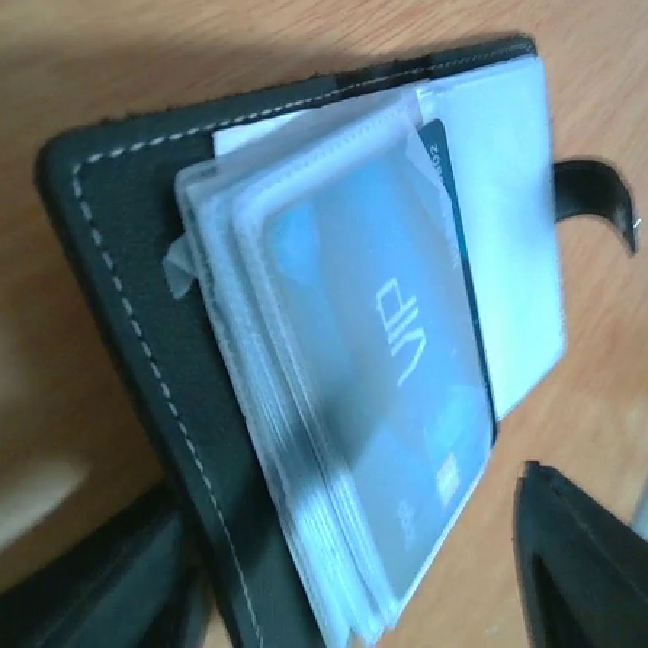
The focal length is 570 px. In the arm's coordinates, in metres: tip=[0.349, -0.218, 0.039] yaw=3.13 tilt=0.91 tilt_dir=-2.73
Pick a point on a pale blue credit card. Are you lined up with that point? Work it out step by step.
Pale blue credit card: pixel (365, 254)
Going straight down, the gripper lands at: (341, 485)
Error right in the image ≈ 0.006 m
Error up in the image ≈ 0.040 m
Image right, in the arm's axes = (cos(yaw), sin(yaw)) = (cos(3.13), sin(3.13)) = (-1.000, 0.012)
Image up, in the arm's axes = (-sin(yaw), cos(yaw)) = (-0.012, -1.000)
Move = error right × image right + error up × image up = 0.006 × (-1.000, 0.012) + 0.040 × (-0.012, -1.000) = (-0.006, -0.040) m
New position = tip + move = (0.349, -0.218) + (-0.006, -0.040) = (0.343, -0.258) m
Length of the move = √((-0.006)² + (-0.040)²) = 0.040 m
Lined up (within 0.02 m)? 0.040 ≥ 0.02, so no
